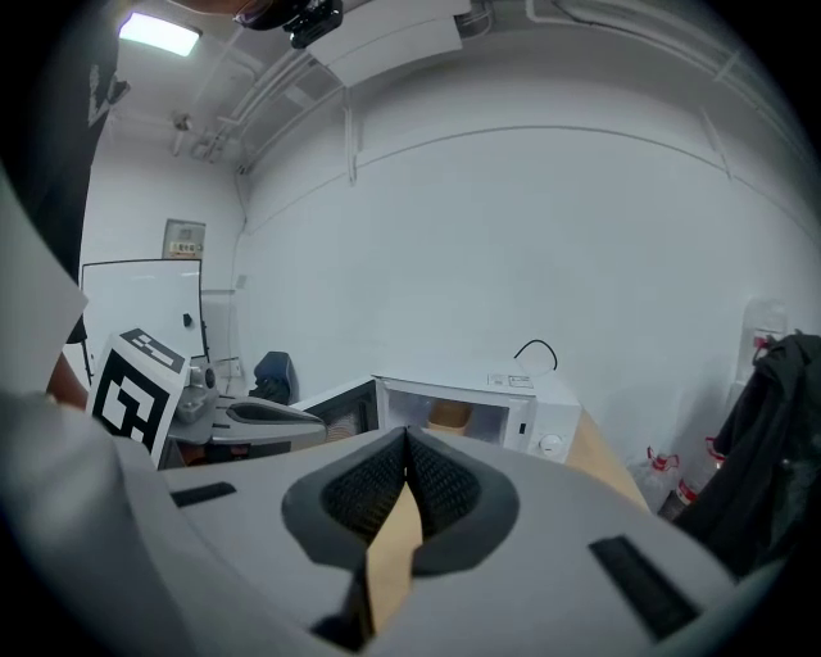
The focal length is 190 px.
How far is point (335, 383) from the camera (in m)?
1.25
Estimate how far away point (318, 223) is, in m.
1.18
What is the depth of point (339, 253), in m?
1.12
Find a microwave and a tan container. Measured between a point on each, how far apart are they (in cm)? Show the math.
Microwave: pixel (517, 411), depth ≈ 31.8 cm
Tan container: pixel (449, 416), depth ≈ 50.7 cm
Offset across the image ≈ 12.8 cm
Depth offset = 50.7 - 31.8 = 18.9 cm
Total distance = √(offset across the image² + depth offset²) = √(12.8² + 18.9²) = 22.8 cm
